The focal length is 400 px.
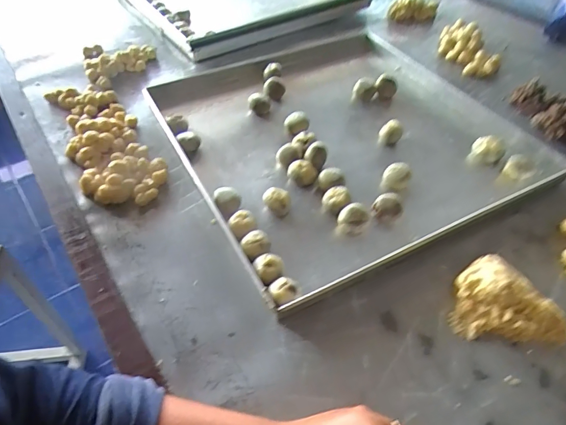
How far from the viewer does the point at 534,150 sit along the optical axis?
0.702 m

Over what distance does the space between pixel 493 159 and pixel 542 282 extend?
0.725ft

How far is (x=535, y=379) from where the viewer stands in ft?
1.421

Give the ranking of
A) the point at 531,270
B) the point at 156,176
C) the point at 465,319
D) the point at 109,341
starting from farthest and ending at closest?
the point at 156,176 > the point at 531,270 > the point at 465,319 > the point at 109,341

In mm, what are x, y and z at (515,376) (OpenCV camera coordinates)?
(242, 171, 436)

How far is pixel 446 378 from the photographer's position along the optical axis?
43.3 cm

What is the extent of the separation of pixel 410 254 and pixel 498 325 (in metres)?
0.124

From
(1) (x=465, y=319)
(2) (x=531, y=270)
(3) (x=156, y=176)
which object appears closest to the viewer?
(1) (x=465, y=319)

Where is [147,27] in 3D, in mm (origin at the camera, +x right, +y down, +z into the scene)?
(-345, -470, 1009)

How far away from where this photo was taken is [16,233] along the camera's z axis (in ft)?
4.886

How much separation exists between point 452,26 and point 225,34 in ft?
1.727

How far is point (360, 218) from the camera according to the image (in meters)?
0.551

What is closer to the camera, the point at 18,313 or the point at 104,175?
the point at 104,175

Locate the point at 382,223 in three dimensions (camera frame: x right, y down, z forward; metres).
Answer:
(0.137, 0.016, 0.570)

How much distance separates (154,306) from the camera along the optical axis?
47.2cm

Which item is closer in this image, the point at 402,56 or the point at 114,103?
the point at 114,103

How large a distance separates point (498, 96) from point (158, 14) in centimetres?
77.6

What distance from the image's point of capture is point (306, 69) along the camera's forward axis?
2.774ft

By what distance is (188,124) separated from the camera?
0.692 m

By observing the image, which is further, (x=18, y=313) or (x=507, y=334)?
(x=18, y=313)

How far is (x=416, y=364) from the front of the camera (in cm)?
44.0

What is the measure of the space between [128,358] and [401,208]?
1.296 ft

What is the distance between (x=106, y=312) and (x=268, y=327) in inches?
7.25
